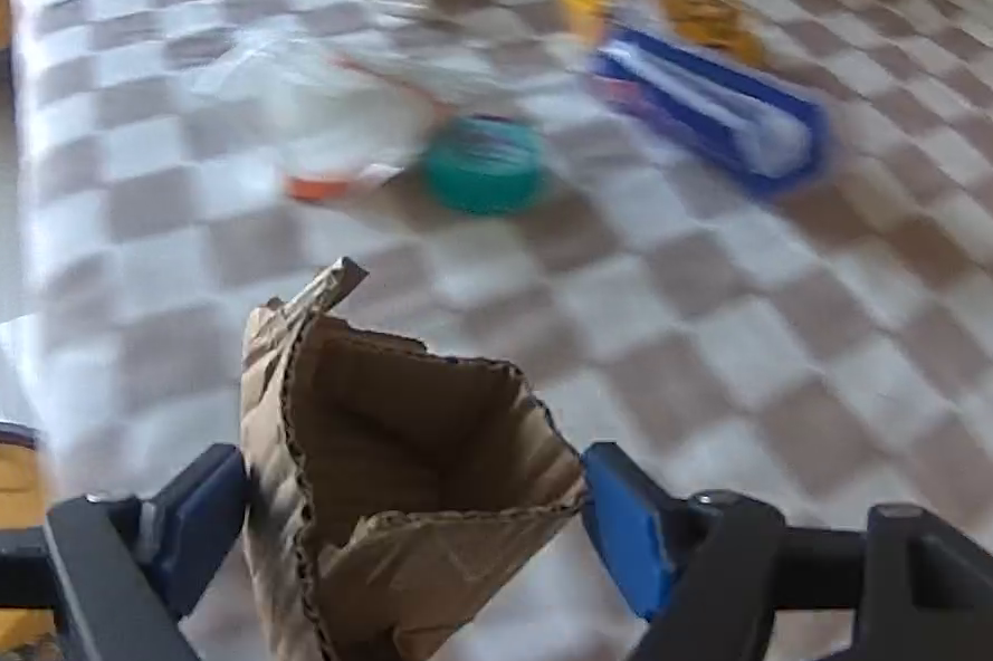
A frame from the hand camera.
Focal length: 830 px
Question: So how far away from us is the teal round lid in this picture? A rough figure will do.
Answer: 32 cm

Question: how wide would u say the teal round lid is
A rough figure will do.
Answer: 5 cm

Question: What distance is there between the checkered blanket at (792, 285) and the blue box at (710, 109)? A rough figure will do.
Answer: 8 cm

